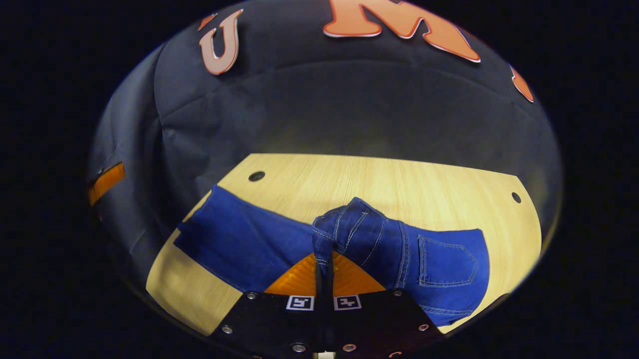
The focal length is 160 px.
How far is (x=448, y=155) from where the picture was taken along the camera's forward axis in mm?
351

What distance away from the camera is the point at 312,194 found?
35.5 cm

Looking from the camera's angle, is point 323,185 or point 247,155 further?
point 247,155

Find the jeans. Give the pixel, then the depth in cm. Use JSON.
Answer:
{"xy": [249, 244], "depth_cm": 25.2}

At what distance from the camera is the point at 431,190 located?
12.03 inches

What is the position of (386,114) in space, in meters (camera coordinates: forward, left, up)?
(0.337, -0.164, 0.192)

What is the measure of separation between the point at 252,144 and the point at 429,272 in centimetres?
63.3

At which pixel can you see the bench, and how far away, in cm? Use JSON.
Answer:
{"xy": [379, 179], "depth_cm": 36.7}

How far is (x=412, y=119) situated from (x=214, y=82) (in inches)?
24.30

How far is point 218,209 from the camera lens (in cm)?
32.8

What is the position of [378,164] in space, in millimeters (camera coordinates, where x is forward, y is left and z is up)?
(423, -163, 59)

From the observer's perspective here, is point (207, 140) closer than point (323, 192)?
No

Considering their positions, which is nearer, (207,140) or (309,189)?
(309,189)

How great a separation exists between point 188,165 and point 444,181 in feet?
2.992

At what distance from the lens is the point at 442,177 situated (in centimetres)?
33.7

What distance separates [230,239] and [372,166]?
1.299 feet

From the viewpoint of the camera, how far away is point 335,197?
1.107 feet

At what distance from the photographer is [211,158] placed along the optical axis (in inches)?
21.77

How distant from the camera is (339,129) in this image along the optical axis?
1.363 ft
